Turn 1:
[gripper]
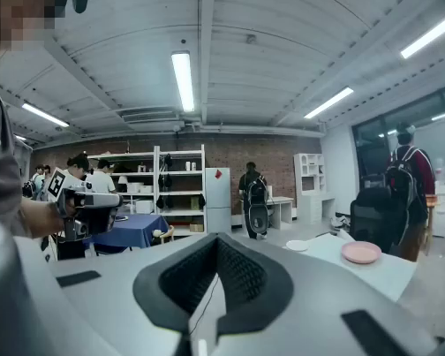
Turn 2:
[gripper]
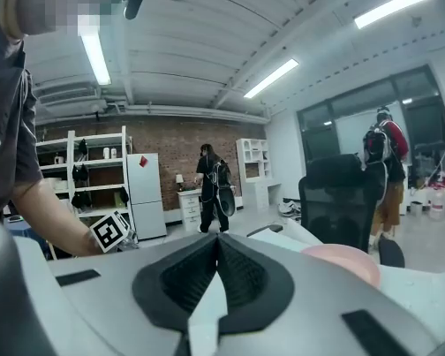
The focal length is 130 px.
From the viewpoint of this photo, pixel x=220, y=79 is 7.5 ft away.
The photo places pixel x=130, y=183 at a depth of 6.5 ft.
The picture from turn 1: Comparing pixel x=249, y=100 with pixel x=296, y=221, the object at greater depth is pixel x=296, y=221.
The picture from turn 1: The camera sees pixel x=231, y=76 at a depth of 6.1 ft.
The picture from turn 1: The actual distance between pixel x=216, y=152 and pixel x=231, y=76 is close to 6.3 ft.
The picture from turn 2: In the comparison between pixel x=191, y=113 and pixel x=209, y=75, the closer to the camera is pixel x=209, y=75.
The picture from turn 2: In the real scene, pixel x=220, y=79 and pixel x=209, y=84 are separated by 0.8 ft, point to point.
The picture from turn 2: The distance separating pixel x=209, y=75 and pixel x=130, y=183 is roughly 8.1 ft.
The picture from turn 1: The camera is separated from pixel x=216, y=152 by 11.4 ft.
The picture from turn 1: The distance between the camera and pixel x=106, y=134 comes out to 9.7 ft.
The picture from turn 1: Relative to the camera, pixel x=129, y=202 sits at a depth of 7.9 ft.
